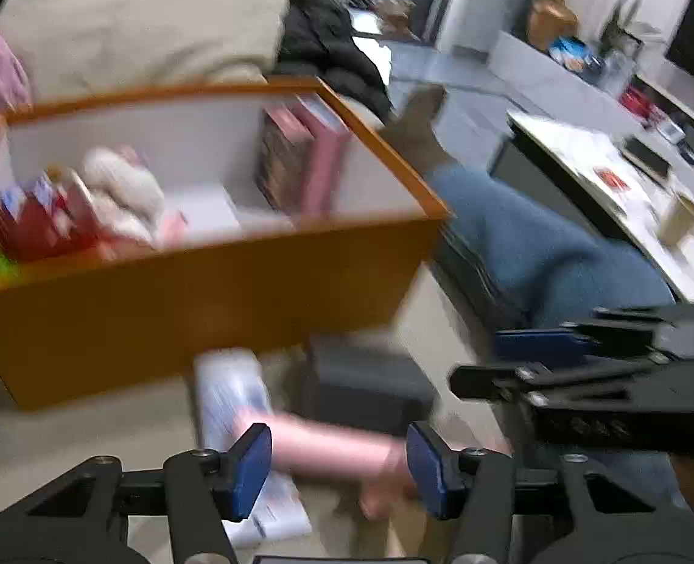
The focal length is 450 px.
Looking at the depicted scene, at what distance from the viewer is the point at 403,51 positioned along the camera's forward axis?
103.46 inches

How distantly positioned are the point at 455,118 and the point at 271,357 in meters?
1.924

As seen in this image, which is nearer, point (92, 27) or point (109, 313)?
point (109, 313)

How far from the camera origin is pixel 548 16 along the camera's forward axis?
2.205m

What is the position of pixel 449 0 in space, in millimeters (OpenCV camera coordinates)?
(695, -1946, 2641)

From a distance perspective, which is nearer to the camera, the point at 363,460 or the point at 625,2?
the point at 363,460

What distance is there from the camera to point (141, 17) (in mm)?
482

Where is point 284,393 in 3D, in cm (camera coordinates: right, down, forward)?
(-4.3, 7.6, 30.6)

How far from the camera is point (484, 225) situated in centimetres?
41.4

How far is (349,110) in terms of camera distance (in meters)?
0.370

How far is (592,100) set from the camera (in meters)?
2.099

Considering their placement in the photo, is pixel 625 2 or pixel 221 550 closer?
pixel 221 550

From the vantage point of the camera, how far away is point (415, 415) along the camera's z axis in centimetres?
24.7

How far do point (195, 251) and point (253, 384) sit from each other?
0.101 meters

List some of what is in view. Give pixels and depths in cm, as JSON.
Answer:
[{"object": "white-and-blue packet", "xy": [237, 393], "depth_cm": 26.5}, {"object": "pink tube", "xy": [333, 454], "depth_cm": 23.3}, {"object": "black jacket", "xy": [327, 41], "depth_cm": 71.3}, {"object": "pale plush toy", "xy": [121, 186], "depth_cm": 31.6}, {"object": "paper cup", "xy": [677, 218], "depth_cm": 61.3}, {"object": "low table", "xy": [657, 195], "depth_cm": 80.4}]

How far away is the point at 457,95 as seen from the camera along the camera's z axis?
2.213m

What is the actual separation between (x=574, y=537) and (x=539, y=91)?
2.891 meters

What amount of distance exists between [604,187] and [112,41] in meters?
0.816
